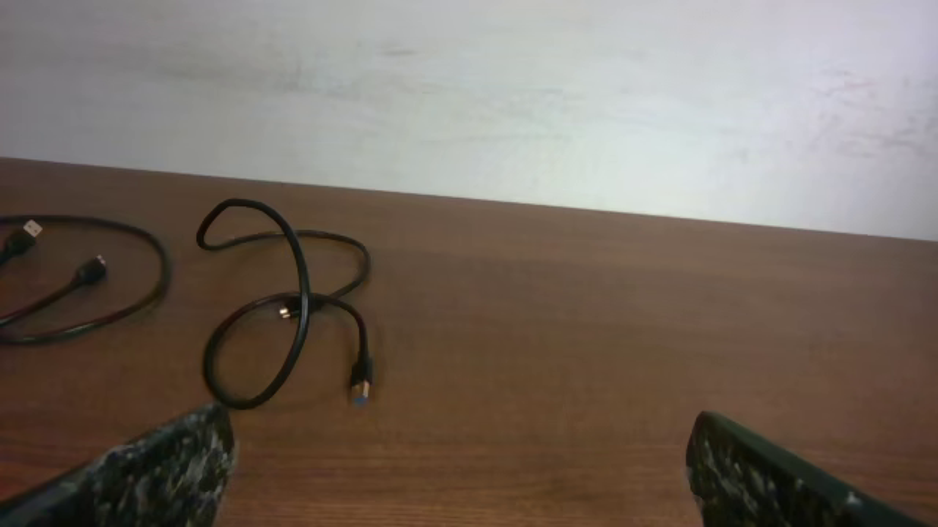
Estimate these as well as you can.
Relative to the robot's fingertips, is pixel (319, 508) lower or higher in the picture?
lower
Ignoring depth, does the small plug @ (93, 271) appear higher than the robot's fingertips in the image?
yes
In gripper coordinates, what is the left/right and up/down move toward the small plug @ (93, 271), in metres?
left: 0.311, down: 0.104
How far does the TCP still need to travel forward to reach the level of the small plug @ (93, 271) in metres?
0.275
